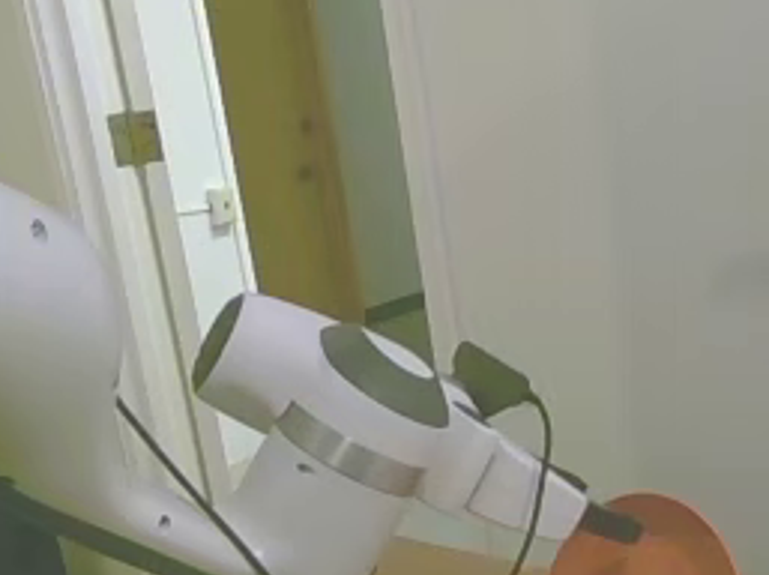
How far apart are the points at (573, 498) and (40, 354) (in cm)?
37.4
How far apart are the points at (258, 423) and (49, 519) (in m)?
0.181
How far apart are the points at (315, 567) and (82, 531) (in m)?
0.134
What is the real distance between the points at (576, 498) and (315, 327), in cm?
20.6
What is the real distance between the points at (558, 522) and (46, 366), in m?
0.366
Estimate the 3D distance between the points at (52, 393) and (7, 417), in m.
0.022
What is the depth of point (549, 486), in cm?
76.7
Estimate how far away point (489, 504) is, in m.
0.759
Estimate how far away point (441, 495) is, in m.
0.752
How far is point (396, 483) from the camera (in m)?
0.672
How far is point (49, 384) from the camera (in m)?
0.524
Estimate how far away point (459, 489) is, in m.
0.750
